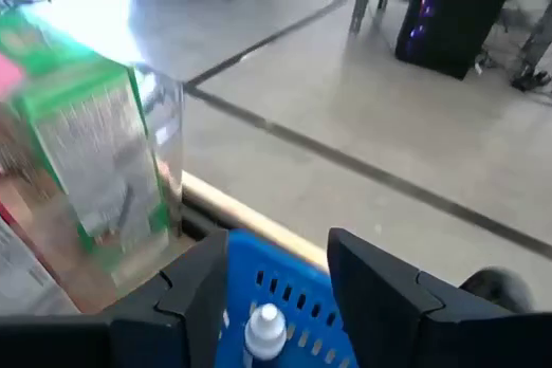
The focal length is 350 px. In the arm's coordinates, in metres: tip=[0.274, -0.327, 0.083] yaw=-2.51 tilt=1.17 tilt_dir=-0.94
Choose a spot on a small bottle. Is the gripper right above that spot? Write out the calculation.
Small bottle: at (265, 327)
Spot straight below the gripper: (277, 321)
Gap right in the image ≈ -0.005 m
Gap up in the image ≈ -0.001 m
Image right, in the arm's axes = (cos(yaw), sin(yaw)) = (cos(-2.51), sin(-2.51)) = (-0.807, -0.590)
Image up, in the arm's axes = (-sin(yaw), cos(yaw)) = (0.590, -0.807)
Move = gap right × image right + gap up × image up = -0.005 × (-0.807, -0.590) + (-0.001) × (0.590, -0.807) = (0.003, 0.004) m
New position = tip + move = (0.274, -0.327) + (0.003, 0.004) = (0.277, -0.323) m
Distance to move = √(0.003² + 0.004²) = 0.005 m
Lined up (within 0.02 m)? 0.005 < 0.02, so yes
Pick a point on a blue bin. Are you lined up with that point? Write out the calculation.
Blue bin: at (272, 278)
Spot straight below the gripper: (277, 321)
Gap right in the image ≈ -0.001 m
Gap up in the image ≈ 0.022 m
Image right, in the arm's axes = (cos(yaw), sin(yaw)) = (cos(-2.51), sin(-2.51)) = (-0.807, -0.590)
Image up, in the arm's axes = (-sin(yaw), cos(yaw)) = (0.590, -0.807)
Move = gap right × image right + gap up × image up = -0.001 × (-0.807, -0.590) + 0.022 × (0.590, -0.807) = (0.014, -0.017) m
New position = tip + move = (0.274, -0.327) + (0.014, -0.017) = (0.288, -0.344) m
Distance to move = √(0.014² + (-0.017)²) = 0.022 m
Lined up (within 0.02 m)? 0.022 ≥ 0.02, so no
